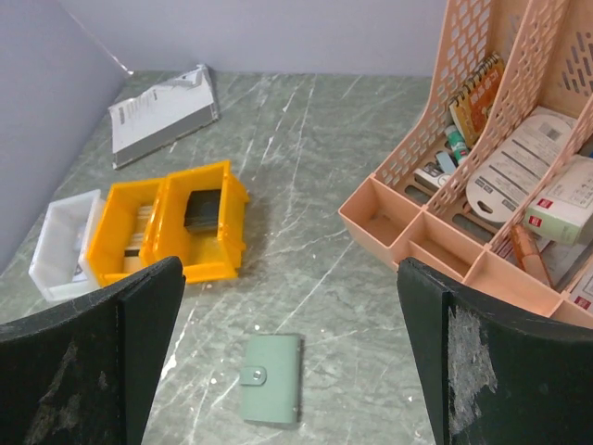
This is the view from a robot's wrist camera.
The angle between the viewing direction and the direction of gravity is 33 degrees.
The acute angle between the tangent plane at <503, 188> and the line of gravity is 74 degrees.
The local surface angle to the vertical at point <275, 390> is 84 degrees.
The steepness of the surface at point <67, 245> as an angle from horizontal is 85 degrees.
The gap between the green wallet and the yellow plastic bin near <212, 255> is 8.9 centimeters.
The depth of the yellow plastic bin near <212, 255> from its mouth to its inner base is 7.6 centimeters.
